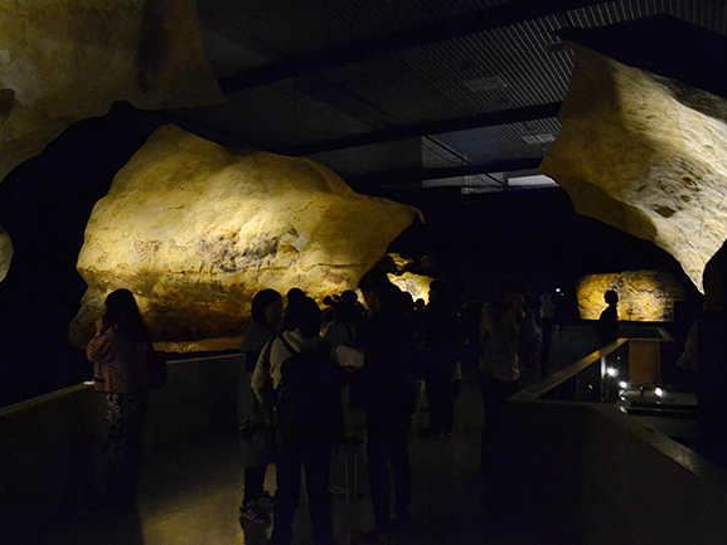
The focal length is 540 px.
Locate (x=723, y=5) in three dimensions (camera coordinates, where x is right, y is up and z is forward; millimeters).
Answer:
(2446, 1815, 3765)

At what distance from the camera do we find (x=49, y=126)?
2699 mm

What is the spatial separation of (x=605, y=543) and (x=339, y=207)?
10.9 ft

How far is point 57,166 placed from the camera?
5.36 m

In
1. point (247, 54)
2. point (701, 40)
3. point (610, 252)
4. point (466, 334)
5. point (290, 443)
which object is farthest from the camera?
point (610, 252)

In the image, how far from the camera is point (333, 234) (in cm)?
483

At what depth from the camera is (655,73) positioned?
2220mm

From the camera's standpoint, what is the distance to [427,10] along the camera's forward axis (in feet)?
13.6

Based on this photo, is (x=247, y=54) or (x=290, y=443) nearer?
(x=290, y=443)

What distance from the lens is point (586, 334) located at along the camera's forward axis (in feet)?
30.5

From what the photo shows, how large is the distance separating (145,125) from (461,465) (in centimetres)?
475

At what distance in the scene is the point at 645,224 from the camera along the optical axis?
3128 mm

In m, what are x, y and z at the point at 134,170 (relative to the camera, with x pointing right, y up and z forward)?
(-2.38, 1.06, 5.55)

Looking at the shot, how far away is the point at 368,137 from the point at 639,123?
448cm

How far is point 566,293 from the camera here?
11.0 meters

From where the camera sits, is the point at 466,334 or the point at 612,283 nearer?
the point at 466,334

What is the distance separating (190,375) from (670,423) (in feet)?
12.7

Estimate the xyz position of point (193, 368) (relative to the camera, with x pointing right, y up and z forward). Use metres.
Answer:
(-1.55, -0.87, 4.90)

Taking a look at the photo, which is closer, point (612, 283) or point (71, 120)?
point (71, 120)

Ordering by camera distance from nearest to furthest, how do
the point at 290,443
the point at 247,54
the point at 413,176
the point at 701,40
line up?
the point at 701,40 → the point at 290,443 → the point at 247,54 → the point at 413,176

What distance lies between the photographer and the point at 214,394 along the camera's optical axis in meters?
5.06

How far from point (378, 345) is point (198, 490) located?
1.84m

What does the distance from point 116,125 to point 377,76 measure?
2.82 meters
